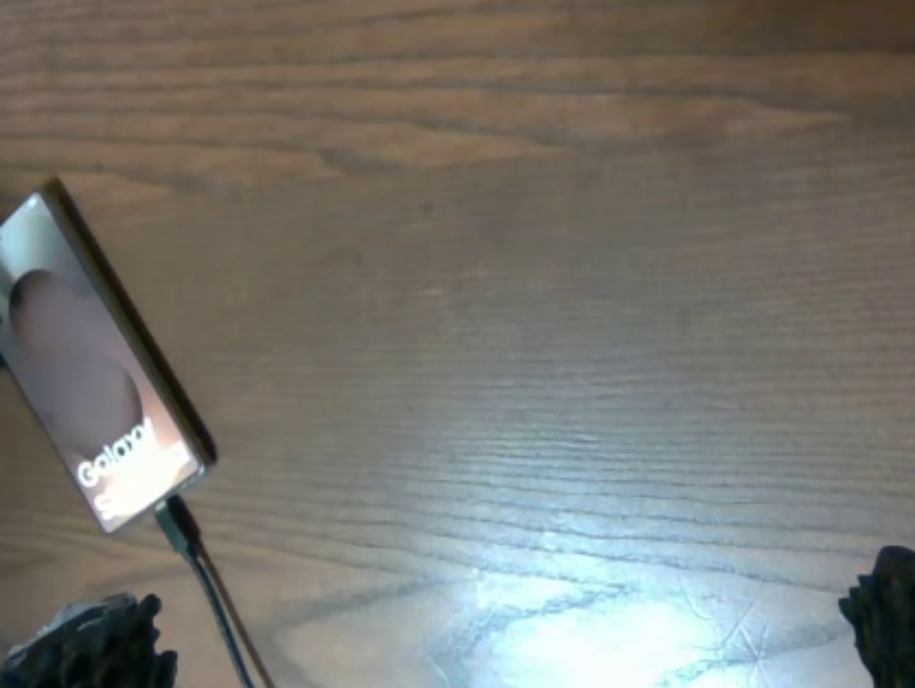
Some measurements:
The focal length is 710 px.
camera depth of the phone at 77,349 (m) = 0.349
